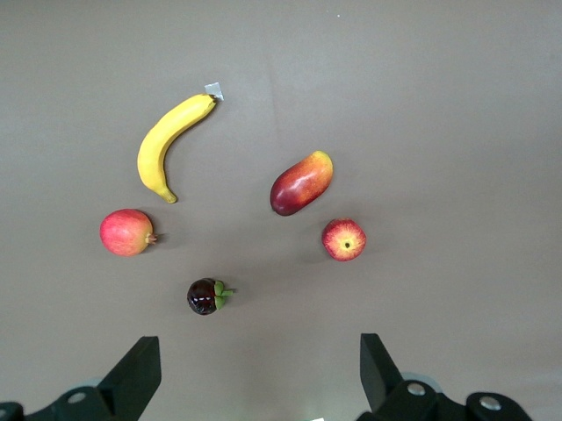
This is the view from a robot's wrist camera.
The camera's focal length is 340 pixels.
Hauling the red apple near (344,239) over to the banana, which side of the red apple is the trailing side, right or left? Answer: right
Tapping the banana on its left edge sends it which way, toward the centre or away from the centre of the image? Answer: toward the centre
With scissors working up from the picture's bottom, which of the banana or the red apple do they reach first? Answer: the red apple
